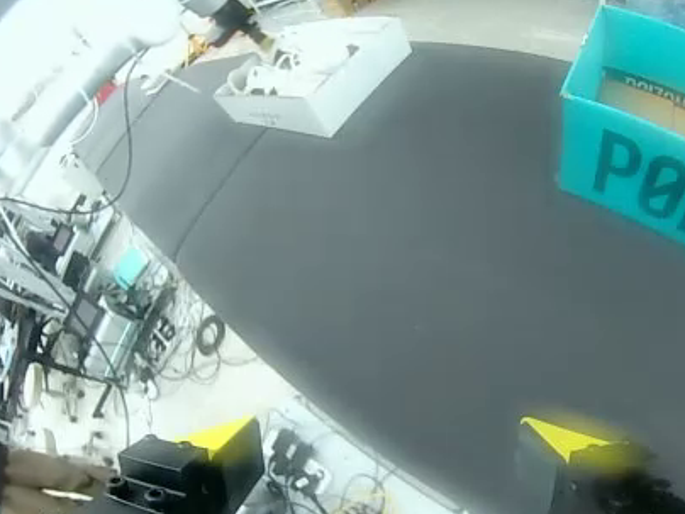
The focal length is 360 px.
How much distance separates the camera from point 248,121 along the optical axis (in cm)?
81.2

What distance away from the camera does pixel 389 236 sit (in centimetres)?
48.5

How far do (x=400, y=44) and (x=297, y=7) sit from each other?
4.022 meters

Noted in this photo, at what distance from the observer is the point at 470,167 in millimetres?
479

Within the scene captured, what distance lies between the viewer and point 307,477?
38.43 inches

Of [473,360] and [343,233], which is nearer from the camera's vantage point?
[473,360]

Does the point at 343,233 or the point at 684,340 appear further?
the point at 343,233

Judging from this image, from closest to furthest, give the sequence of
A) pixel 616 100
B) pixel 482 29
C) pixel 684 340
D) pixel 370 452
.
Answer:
pixel 684 340
pixel 616 100
pixel 370 452
pixel 482 29

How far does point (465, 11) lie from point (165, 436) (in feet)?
11.055

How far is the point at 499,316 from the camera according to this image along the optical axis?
0.370 meters

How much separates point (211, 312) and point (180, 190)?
3.253ft

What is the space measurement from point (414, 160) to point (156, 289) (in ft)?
5.951

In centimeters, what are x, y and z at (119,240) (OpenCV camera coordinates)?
(-192.4, -19.3, 265.1)

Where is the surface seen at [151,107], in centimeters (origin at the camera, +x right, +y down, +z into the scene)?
(-92.9, -72.5, 143.8)

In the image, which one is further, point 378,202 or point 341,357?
point 378,202

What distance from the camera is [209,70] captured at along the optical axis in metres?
1.254

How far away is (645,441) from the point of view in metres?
0.230

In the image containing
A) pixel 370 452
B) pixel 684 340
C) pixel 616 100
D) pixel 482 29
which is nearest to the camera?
pixel 684 340

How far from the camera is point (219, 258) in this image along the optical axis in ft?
2.072

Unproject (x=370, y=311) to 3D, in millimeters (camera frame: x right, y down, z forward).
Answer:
(35, 68, 446)

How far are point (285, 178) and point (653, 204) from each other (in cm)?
57.9

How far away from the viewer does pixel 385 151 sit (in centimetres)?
56.4

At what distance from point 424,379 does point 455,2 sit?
3019 mm
